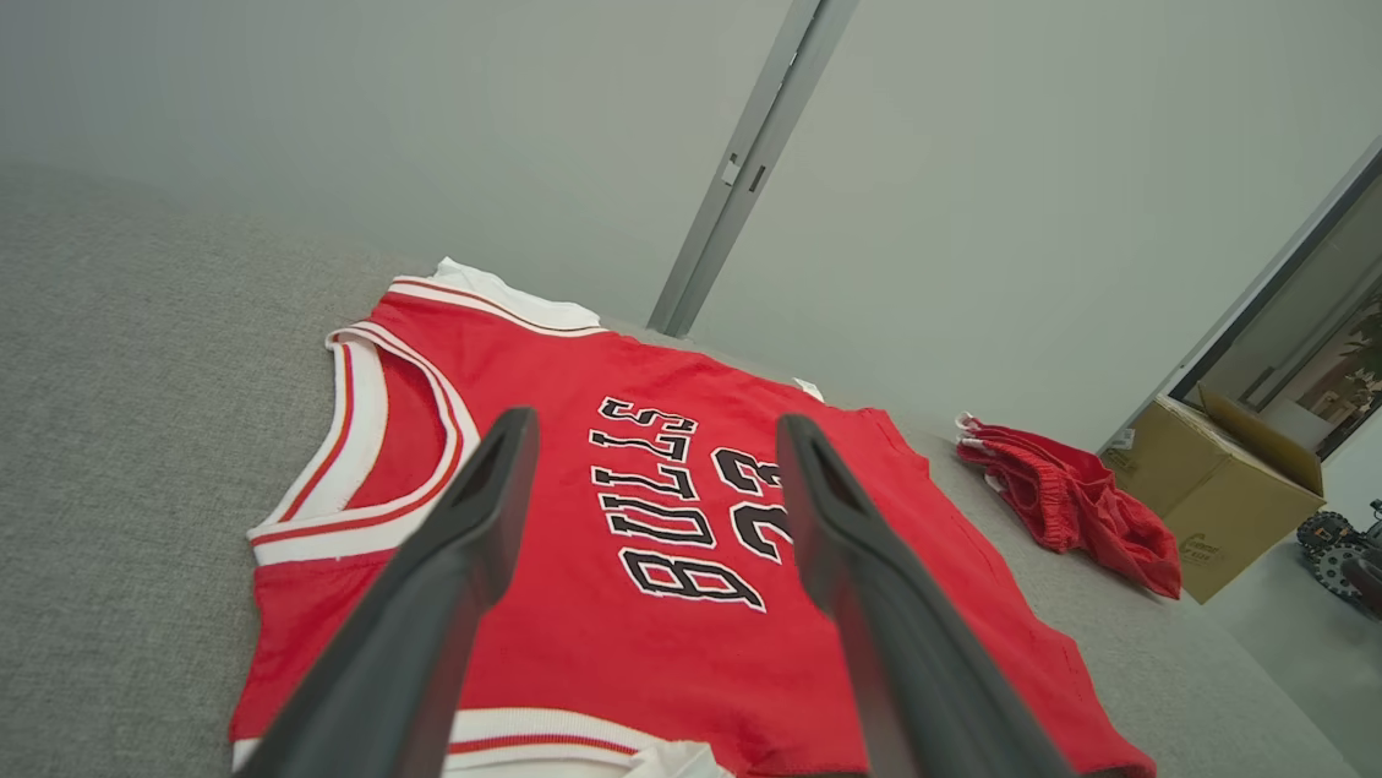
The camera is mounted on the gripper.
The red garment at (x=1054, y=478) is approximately 0.077 m in width.
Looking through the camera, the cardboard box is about 0.968 m away.
